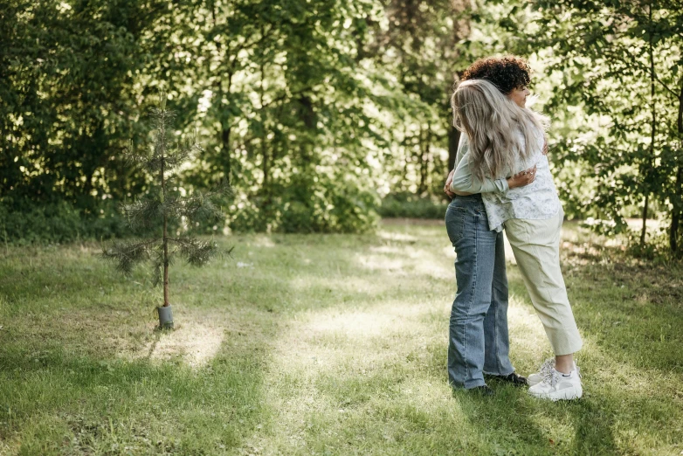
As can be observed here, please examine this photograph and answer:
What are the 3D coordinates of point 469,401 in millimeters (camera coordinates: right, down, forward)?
(846, 1147, 3977)

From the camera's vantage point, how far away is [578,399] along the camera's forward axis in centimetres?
405

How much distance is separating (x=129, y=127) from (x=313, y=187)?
352 centimetres

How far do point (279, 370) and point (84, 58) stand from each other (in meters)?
6.91

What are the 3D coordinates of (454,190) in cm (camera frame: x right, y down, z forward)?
(76, -25, 406)

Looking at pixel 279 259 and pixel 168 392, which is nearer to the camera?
pixel 168 392

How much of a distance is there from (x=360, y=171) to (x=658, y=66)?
17.8ft

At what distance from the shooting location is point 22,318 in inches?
216

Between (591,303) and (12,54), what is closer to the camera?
(591,303)

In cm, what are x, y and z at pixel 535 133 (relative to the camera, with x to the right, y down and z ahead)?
(128, -63, 397)

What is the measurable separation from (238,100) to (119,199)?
296cm

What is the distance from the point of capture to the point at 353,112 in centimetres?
1091

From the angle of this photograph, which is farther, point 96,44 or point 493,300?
point 96,44

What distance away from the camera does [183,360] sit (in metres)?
4.72

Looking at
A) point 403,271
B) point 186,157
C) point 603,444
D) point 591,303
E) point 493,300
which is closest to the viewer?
point 603,444

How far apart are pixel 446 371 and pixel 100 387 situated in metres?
2.48

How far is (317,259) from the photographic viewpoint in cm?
879

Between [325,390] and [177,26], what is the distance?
27.4 feet

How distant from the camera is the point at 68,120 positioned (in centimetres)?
979

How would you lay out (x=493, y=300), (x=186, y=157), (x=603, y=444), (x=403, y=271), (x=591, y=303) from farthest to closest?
1. (x=403, y=271)
2. (x=591, y=303)
3. (x=186, y=157)
4. (x=493, y=300)
5. (x=603, y=444)

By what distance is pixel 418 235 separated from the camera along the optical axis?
39.8 feet

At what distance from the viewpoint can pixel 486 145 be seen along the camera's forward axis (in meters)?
3.83

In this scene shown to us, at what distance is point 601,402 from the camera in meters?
4.02
